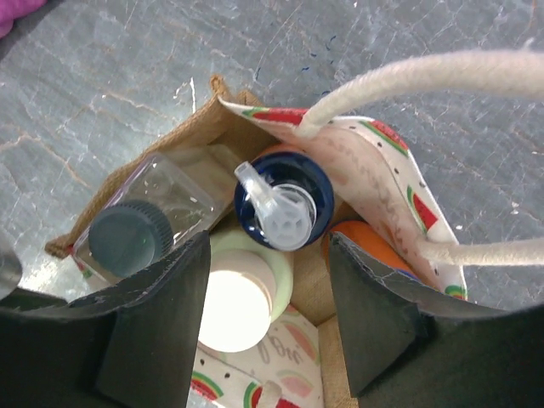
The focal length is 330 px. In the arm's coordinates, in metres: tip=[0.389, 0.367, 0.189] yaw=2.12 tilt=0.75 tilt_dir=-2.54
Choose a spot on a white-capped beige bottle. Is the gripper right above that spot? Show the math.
White-capped beige bottle: pixel (250, 284)
Spot straight below the gripper: (268, 239)
Gap right in the picture ≈ -0.009 m
Gap up in the picture ≈ -0.027 m
Picture right, in the arm's axes = (cos(yaw), sin(yaw)) = (cos(2.12), sin(2.12)) = (-0.522, 0.853)
Picture up, in the arm's axes = (-sin(yaw), cos(yaw)) = (-0.853, -0.522)
Move = gap right * picture right + gap up * picture up = -0.009 * (-0.522, 0.853) + (-0.027) * (-0.853, -0.522) = (0.028, 0.006) m
Target = tip + move = (0.389, 0.367) + (0.028, 0.006) = (0.417, 0.373) m
Length of the move = sqrt(0.028^2 + 0.006^2) = 0.029 m
Lined up (within 0.02 m)? 0.029 >= 0.02, so no
